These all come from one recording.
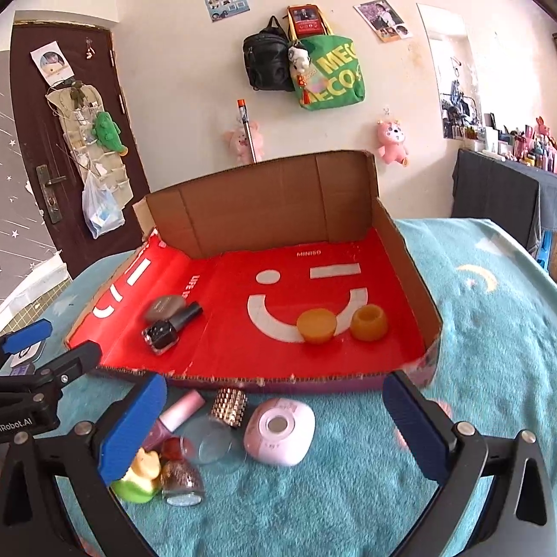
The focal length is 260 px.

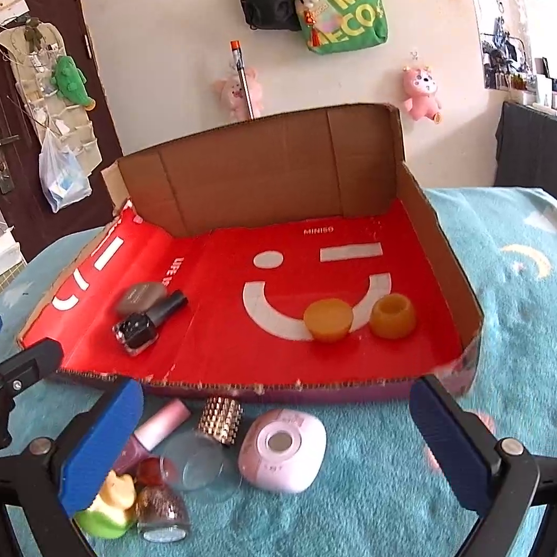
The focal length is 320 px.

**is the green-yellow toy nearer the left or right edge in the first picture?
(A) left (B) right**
A

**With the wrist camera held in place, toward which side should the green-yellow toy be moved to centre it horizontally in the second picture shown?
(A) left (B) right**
B

